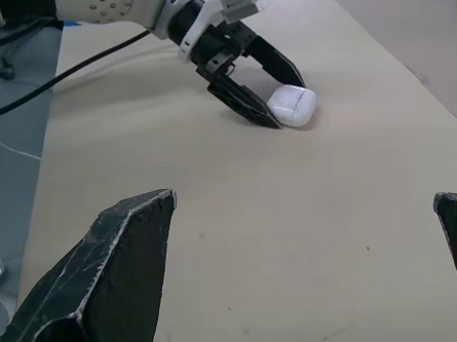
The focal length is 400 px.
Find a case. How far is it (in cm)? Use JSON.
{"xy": [292, 105], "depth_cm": 37.4}
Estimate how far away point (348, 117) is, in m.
0.39
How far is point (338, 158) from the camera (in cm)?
34.4
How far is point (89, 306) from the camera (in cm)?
5.9
